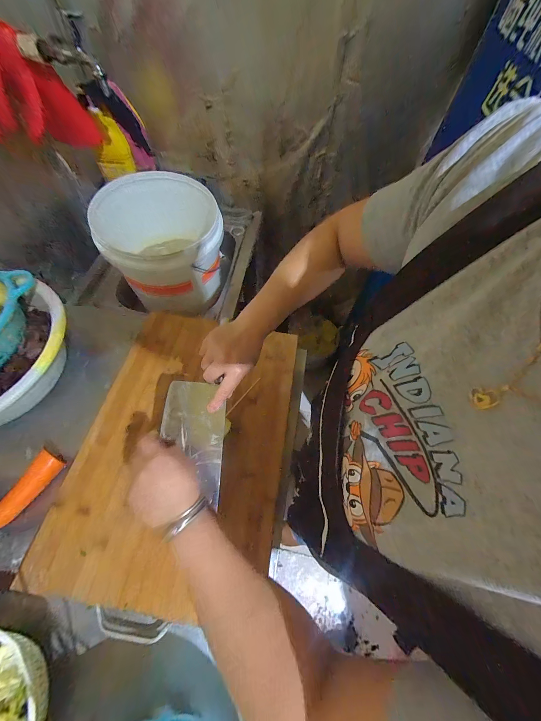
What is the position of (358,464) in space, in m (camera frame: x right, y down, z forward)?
(0.068, 0.081, 0.203)

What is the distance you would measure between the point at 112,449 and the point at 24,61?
2.878ft

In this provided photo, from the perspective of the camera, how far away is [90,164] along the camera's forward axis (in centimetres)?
88.1

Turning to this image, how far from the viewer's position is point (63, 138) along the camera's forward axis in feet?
2.504

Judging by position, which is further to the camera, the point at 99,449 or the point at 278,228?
the point at 278,228

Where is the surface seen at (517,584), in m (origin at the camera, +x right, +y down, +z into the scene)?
(0.111, 0.101, 0.117)

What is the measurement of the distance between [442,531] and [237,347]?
0.298 metres

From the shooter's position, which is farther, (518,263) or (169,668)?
(169,668)

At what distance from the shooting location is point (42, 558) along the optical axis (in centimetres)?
38.4

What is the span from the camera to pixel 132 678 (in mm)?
384

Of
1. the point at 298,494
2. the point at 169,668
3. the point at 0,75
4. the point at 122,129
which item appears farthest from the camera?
the point at 122,129

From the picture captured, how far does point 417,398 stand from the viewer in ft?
0.593

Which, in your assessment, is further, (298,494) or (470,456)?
(298,494)

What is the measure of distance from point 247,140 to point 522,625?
1357 millimetres

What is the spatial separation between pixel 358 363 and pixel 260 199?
3.793 ft

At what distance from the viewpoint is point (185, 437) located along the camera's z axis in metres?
0.389

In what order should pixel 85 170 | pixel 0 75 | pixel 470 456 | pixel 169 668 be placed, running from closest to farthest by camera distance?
pixel 470 456 < pixel 169 668 < pixel 0 75 < pixel 85 170

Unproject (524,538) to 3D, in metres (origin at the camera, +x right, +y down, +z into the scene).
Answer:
(0.119, 0.084, 0.122)

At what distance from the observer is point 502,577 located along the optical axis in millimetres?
121

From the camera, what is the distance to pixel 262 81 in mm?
859

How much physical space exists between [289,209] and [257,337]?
29.35 inches

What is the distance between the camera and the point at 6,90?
62.6 centimetres

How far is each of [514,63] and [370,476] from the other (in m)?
0.688
